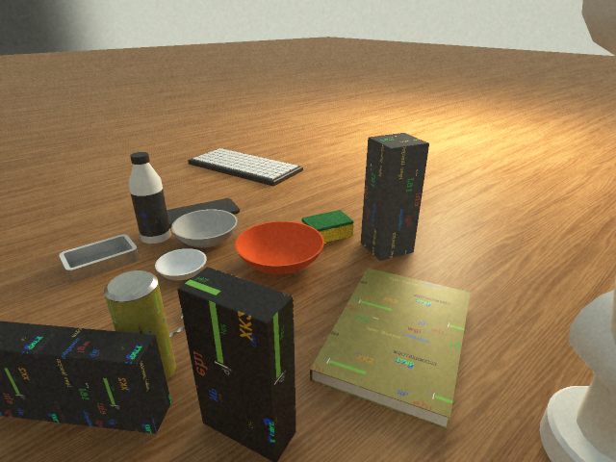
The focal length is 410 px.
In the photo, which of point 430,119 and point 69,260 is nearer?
point 69,260

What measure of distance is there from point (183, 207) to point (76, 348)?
521 mm

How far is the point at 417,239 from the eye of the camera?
2.547ft

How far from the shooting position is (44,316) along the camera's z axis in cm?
58.3

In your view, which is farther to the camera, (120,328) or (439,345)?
(439,345)

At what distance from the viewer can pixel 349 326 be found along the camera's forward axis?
0.535m

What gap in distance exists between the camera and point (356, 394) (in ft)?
1.514

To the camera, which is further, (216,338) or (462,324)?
(462,324)

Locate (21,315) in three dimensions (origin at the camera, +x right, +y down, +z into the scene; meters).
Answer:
(-0.411, 0.121, 0.584)

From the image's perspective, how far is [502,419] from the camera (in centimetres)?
43.7

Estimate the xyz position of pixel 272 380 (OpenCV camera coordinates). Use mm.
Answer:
(-29, 125, 341)

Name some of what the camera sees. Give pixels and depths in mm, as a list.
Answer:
- bowl [279,246]: 739 mm
- can [141,311]: 417 mm
- keyboard [246,166]: 1079 mm
- book [397,346]: 504 mm

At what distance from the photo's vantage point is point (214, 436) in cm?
41.9

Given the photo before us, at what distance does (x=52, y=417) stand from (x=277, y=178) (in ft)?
2.289

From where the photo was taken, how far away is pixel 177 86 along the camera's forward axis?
90.33 inches

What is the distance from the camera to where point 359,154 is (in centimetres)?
122.5

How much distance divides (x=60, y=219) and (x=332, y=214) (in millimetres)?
566

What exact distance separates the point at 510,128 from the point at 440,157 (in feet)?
1.572
